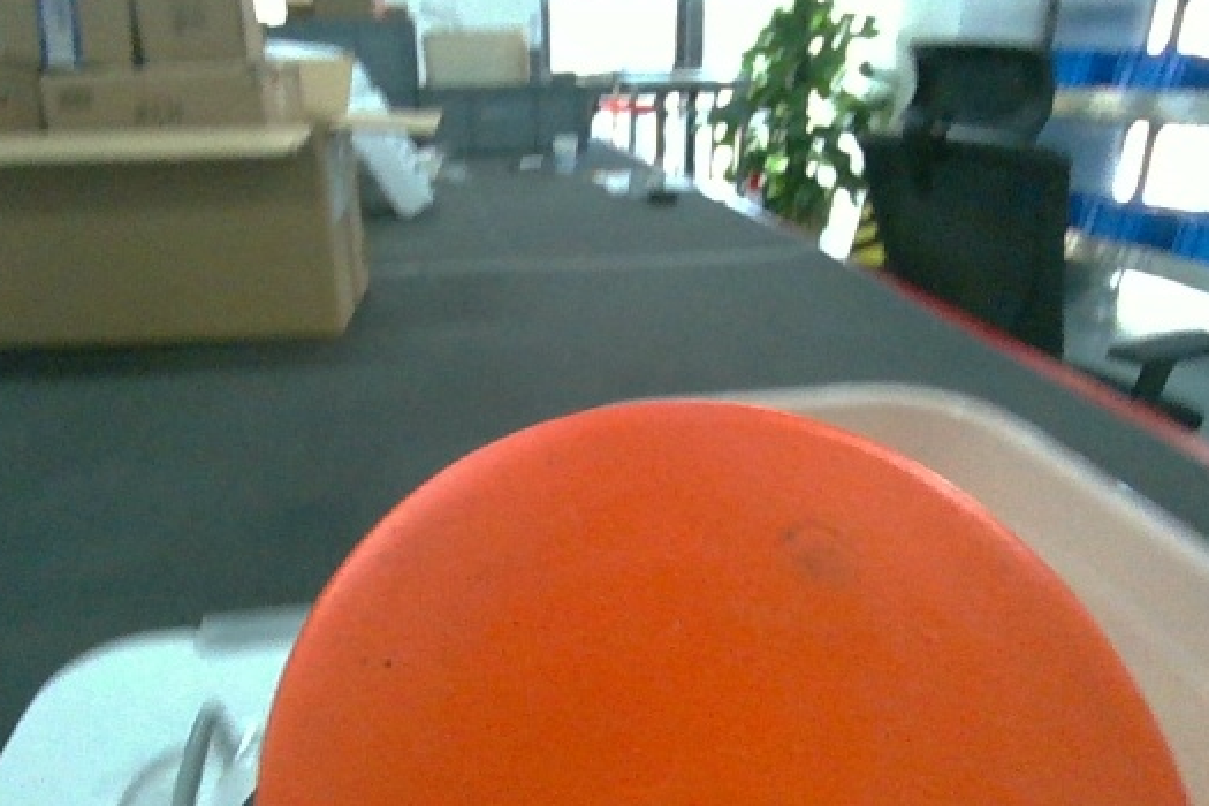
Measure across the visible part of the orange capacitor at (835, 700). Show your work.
Physical span ≈ 6.3 cm
Opposite edges: (275, 700), (1143, 700)
Span in the image = 1143 − 275 = 868 px
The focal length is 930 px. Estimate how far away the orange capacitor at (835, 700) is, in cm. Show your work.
Distance from the camera = focal length × physical span / span in the image = 930 × 6.3 / 868 = 6.8 cm
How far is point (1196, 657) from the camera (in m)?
0.34
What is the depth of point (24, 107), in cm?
107.0
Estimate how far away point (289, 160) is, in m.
1.06
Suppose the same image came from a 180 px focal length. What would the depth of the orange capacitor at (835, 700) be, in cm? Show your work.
Distance from the camera = focal length × physical span / span in the image = 180 × 6.3 / 868 = 1.3 cm
